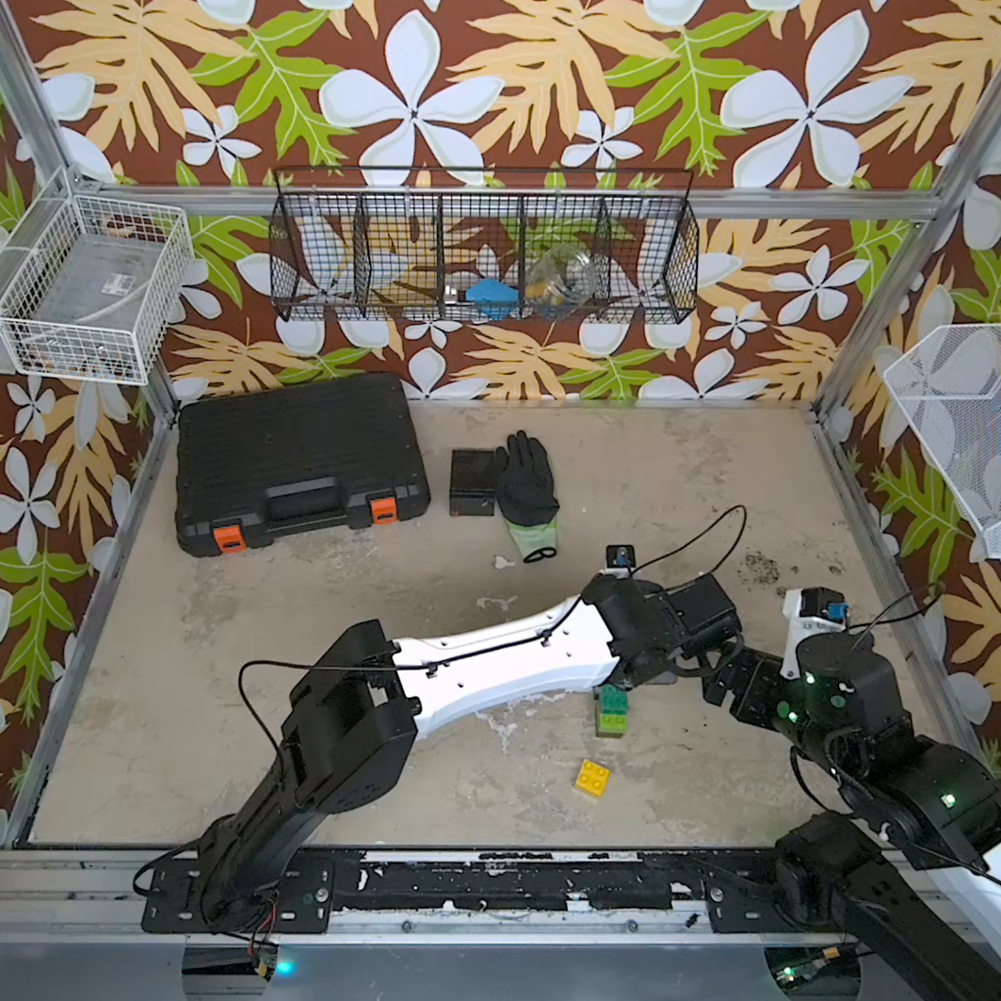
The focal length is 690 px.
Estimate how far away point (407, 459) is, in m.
1.08
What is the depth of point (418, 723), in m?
0.47
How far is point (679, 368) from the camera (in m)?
1.21
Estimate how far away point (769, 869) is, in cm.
76.1
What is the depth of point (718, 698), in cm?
68.4
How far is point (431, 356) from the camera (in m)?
1.19
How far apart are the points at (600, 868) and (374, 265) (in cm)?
83.6
